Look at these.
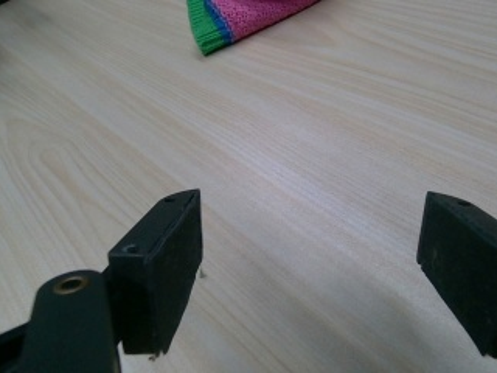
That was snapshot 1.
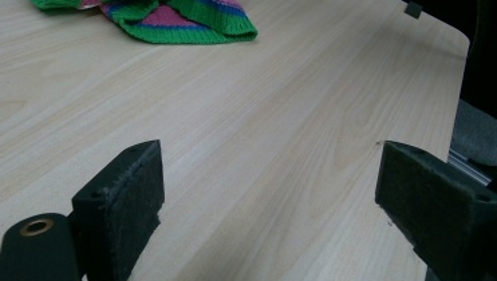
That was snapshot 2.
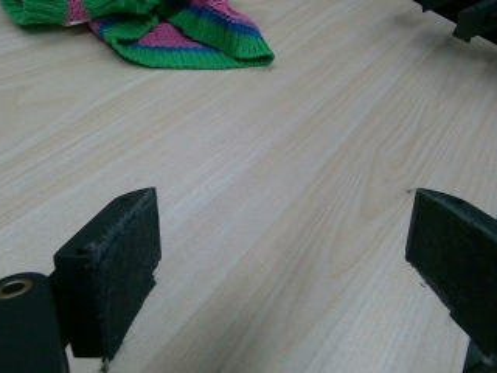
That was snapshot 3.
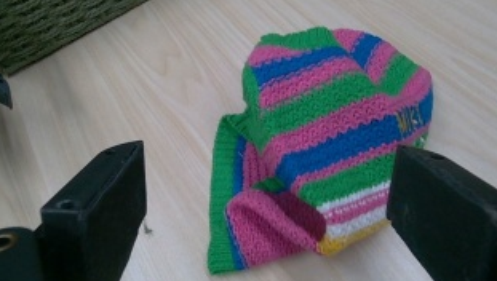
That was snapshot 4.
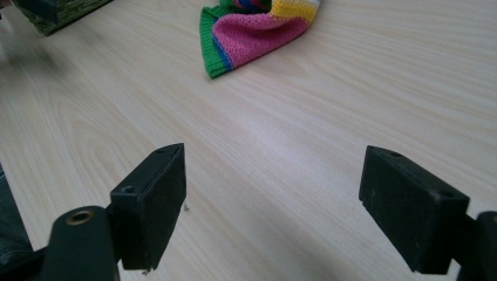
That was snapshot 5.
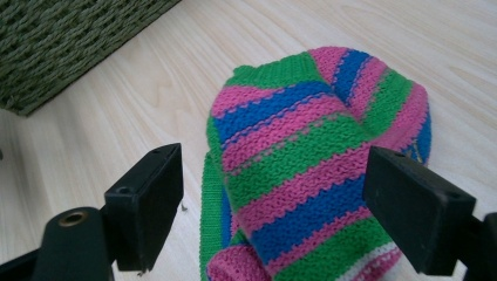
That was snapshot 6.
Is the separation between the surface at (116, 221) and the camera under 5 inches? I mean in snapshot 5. Yes
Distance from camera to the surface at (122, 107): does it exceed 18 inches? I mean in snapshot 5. No
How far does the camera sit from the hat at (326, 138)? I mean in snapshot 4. The photo places the hat at (326, 138) at a depth of 7.7 inches.
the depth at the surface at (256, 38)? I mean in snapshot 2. The estimated depth of the surface at (256, 38) from the camera is 10.4 inches.
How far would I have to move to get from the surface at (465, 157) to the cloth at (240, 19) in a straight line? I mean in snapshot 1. The Euclidean distance from the surface at (465, 157) to the cloth at (240, 19) measures 6.5 inches.
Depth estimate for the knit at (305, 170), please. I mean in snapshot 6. The camera sees the knit at (305, 170) at a depth of 4.7 inches.
